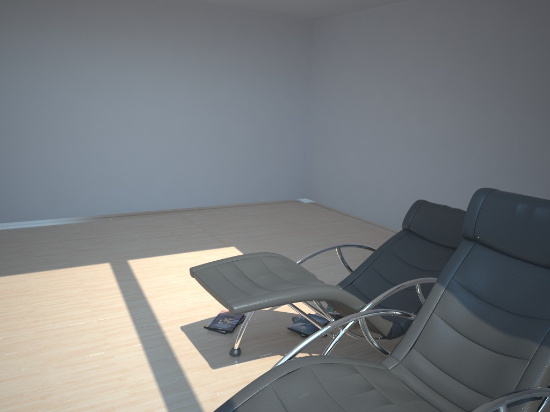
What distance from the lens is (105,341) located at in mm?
3278

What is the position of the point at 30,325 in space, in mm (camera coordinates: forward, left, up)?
(3465, 1776, -873)

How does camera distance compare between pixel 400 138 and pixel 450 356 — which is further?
pixel 400 138

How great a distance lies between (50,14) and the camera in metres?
5.78

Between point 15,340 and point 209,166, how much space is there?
14.2ft

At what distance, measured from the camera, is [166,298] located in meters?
4.02

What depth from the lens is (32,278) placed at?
4.36 meters

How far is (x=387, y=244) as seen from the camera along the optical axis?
356 centimetres

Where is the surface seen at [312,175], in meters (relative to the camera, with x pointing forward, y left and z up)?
(7.99, -0.63, 0.51)

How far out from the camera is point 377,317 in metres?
2.73

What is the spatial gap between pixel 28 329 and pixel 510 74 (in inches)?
192

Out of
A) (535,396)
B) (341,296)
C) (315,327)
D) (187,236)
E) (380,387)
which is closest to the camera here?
(535,396)

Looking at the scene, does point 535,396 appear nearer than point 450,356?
Yes

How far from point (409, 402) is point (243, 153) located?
5.77m

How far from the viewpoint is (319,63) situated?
757 cm

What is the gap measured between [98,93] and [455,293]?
5.37 meters

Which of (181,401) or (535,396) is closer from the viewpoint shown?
(535,396)

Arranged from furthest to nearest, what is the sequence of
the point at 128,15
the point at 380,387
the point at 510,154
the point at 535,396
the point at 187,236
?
the point at 128,15 → the point at 187,236 → the point at 510,154 → the point at 380,387 → the point at 535,396

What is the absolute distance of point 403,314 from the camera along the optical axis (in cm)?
246

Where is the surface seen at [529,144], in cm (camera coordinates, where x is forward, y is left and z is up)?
(468, -250, 60)

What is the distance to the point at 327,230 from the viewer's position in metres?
6.34

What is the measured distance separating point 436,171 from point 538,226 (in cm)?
362

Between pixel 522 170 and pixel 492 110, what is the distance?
2.35 feet
